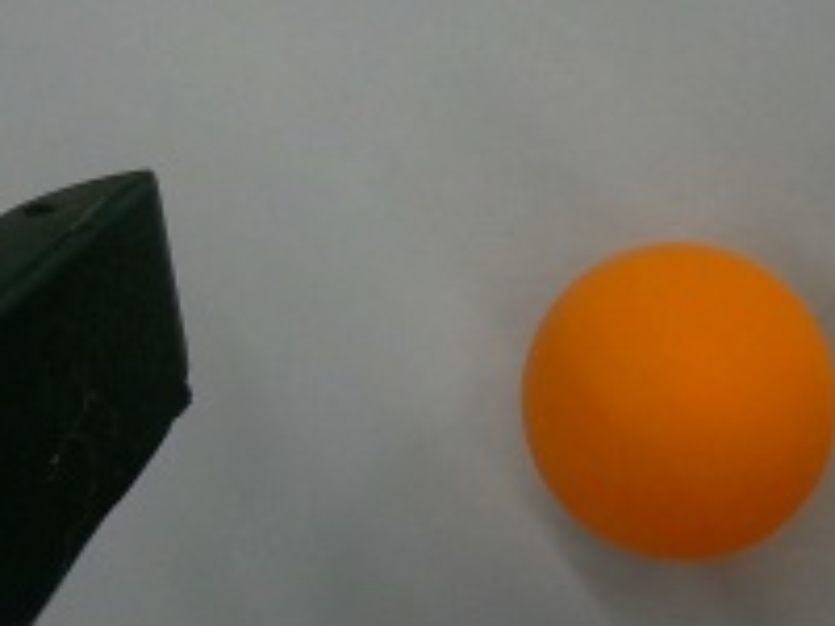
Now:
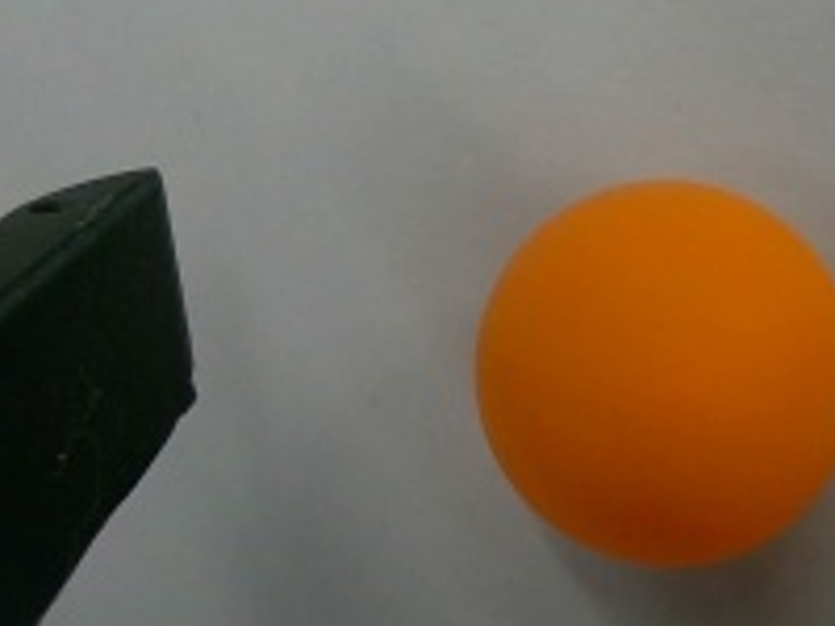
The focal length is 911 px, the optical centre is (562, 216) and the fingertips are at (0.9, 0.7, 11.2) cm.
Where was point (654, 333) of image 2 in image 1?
[670, 359]
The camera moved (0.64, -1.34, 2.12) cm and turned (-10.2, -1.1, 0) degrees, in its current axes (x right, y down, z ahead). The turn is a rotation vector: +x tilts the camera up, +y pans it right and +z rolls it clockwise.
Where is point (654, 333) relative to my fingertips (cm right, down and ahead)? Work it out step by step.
Same point in image 1: (670, 359)
Lens distortion: small
With the camera's turn undone = (670, 359) rotated by (10.2, 1.1, 0) degrees = (686, 196)
Parallax in y = 196 − 333 = -137 px
Pixels from centre = 196 − 216 = -20 px
Depth = (focal length × move down − pixels from centre × move ahead) / parallax = (911 × (-1.34) − (-20) × 2.12) / (-137) = (-1220.74 − (-42.4)) / (-137) = -1178.34 / (-137) = 8.6 cm
Right of the camera = (x − centre x) × depth / focal length = (654 − 562) × 8.6 / 911 = 0.9 cm
Down from the camera = (y − centre y) × depth / focal length = (333 − 216) × 8.6 / 911 = 1.1 cm
From the fingertips = (right, down, depth) − fingertips = (0.9, 1.1, 8.6) − (0.9, 0.7, 11.2) = (0.0, 0.4, -2.6) cm
Between the fingers? maybe
